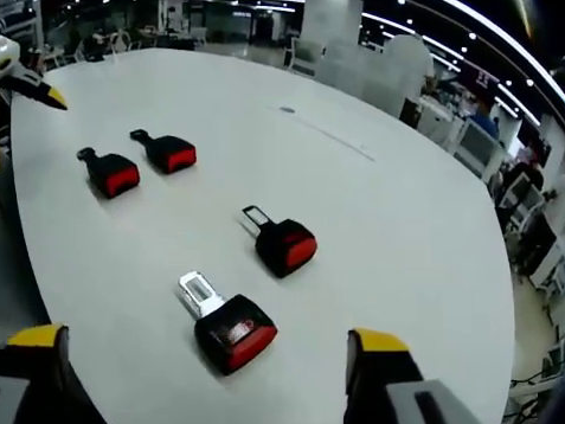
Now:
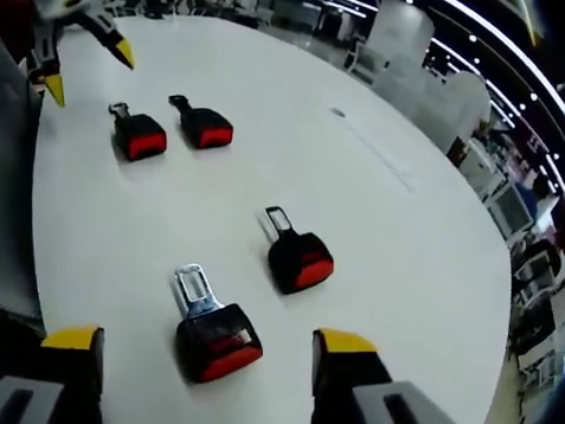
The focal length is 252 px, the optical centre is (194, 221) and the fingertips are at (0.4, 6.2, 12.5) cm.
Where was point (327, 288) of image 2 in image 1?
[317, 263]
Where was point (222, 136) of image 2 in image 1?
[187, 157]
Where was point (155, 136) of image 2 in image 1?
[128, 171]
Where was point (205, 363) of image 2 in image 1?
[228, 354]
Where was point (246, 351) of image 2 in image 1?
[263, 333]
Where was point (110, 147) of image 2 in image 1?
[88, 189]
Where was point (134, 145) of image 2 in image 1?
[111, 183]
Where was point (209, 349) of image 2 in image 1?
[228, 341]
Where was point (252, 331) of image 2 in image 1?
[263, 314]
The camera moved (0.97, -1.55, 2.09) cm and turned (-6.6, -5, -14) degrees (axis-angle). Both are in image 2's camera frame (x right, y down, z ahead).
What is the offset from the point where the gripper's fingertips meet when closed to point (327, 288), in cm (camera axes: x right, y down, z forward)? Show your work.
In image 1: (317, 263)
Lens distortion: too large to triangulate
Depth by eye ≈ 21.4 cm
Right of the camera ≈ 12.9 cm
Down from the camera ≈ 6.5 cm
From the fingertips = (right, down, depth) - fingertips = (12.9, 6.5, 21.4) - (0.4, 6.2, 12.5) = (12.5, 0.3, 8.9) cm
Between the fingers? no
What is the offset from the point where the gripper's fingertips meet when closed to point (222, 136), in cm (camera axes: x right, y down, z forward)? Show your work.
In image 1: (187, 157)
Lens distortion: small
Corrected for the turn = (187, 157) rotated by (6.6, 5, 14) degrees = (229, 128)
Parallax in y = 128 - 136 = -8 px, too small to triangulate
Depth by eye ≈ 30.6 cm
Right of the camera ≈ 3.5 cm
Down from the camera ≈ -10.8 cm
From the fingertips = (right, down, depth) - fingertips = (3.5, -10.8, 30.6) - (0.4, 6.2, 12.5) = (3.1, -17.0, 18.1) cm
Between the fingers? no
